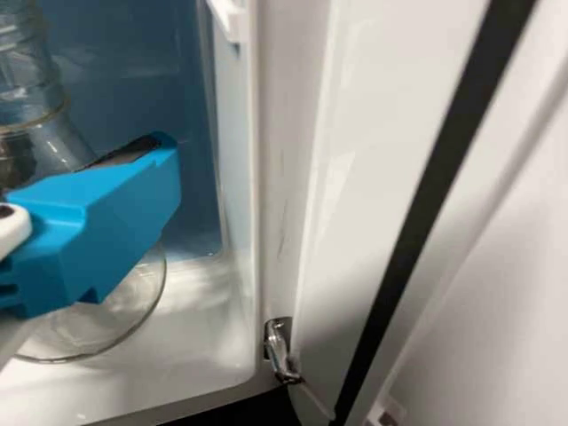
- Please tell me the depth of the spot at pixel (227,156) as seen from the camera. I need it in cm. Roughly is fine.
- Depth: 16 cm.
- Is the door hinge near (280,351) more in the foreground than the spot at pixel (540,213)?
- nope
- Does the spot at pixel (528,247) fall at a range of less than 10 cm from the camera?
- yep
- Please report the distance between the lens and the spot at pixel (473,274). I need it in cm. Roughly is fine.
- 8 cm, roughly.
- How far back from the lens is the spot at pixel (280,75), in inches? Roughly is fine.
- I'd estimate 4 in.
